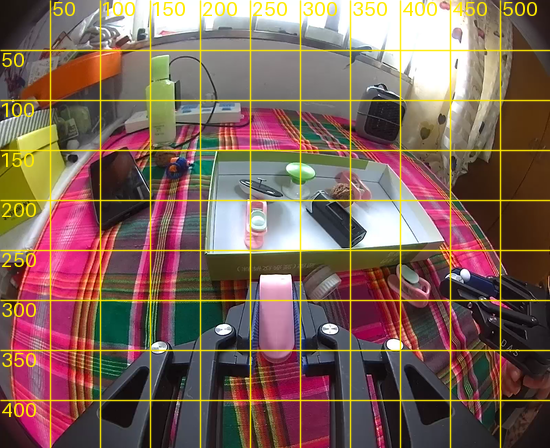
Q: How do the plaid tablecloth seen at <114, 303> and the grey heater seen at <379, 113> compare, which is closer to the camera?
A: the plaid tablecloth
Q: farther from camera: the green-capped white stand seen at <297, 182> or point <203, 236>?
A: the green-capped white stand seen at <297, 182>
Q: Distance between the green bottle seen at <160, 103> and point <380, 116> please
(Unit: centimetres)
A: 44.2 centimeters
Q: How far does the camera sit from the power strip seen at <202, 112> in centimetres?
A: 35.1 centimeters
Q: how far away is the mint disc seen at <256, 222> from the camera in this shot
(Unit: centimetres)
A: 17.5 centimeters
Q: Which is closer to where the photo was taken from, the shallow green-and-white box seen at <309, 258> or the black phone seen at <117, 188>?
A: the shallow green-and-white box
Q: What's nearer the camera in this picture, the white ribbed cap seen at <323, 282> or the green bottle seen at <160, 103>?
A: the white ribbed cap
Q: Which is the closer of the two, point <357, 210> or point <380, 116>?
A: point <357, 210>
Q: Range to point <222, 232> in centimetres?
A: 19.1 centimeters
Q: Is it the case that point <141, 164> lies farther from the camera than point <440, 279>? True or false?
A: true
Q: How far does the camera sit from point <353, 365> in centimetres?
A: 5.8 centimeters
